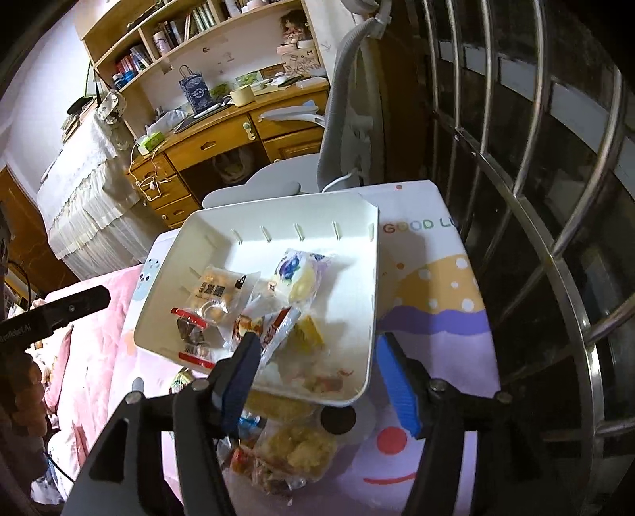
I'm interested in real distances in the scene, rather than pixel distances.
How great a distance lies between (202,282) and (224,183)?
1360 millimetres

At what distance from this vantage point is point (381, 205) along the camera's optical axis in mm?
396

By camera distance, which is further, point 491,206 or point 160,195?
point 160,195

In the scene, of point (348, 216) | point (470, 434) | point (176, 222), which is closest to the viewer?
point (470, 434)

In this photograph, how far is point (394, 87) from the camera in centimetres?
52.2

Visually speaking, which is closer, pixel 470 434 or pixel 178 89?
pixel 470 434

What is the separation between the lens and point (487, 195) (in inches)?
14.05

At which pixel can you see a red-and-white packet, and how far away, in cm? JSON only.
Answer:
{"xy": [274, 330], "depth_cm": 25.4}

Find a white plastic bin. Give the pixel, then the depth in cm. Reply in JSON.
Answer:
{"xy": [357, 238], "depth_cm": 36.2}

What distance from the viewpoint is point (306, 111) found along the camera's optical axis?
798 mm

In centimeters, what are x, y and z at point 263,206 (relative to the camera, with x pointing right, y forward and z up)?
(-8.2, 34.5, 9.9)

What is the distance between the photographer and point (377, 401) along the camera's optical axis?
239mm

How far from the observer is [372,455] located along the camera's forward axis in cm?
20.5

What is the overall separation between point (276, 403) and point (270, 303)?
0.11m

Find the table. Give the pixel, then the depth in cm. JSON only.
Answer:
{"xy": [436, 318], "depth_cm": 27.2}

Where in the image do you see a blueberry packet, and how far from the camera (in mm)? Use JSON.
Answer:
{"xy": [295, 274], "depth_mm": 309}

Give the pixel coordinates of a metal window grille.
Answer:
(555,199)

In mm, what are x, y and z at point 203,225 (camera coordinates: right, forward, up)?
(-206, 396, 86)

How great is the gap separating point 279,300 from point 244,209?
16.1 centimetres

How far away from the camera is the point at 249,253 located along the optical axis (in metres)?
0.41

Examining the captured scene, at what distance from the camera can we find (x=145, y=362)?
1.118ft

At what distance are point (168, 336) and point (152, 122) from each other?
1.62 m
